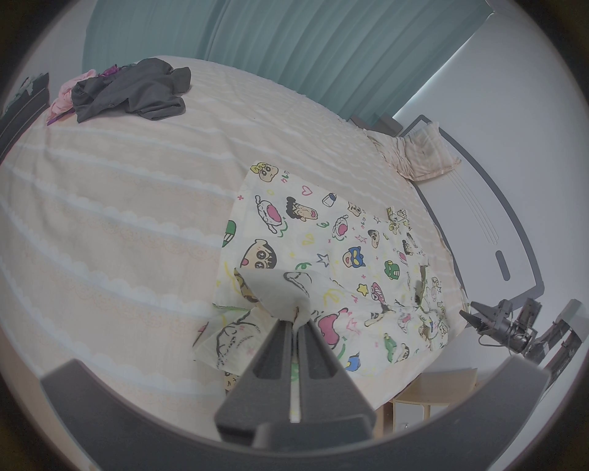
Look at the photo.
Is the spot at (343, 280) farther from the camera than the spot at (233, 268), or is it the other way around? spot at (343, 280)
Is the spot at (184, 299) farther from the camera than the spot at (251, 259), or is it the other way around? spot at (251, 259)
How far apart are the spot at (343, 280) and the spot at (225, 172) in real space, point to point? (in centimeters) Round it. 25
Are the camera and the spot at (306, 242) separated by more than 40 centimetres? No
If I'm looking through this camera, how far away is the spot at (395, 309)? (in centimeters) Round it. 24
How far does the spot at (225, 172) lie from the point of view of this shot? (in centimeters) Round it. 23
